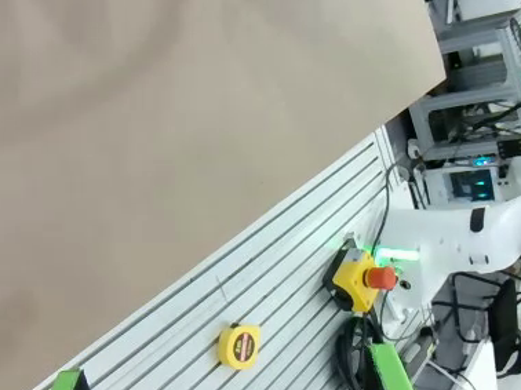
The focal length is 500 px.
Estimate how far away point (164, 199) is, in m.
0.426
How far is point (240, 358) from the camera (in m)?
0.644
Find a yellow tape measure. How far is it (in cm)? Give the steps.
Position in the image: (240, 346)
Endpoints: (238, 324), (238, 370)
Span in pixels = 370 - 324 = 46 px
Real span: about 6.1 cm
Depth = focal length * real span / span in pixels = 500 * 6.1 / 46 = 66.3 cm
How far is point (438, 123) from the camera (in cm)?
252.4
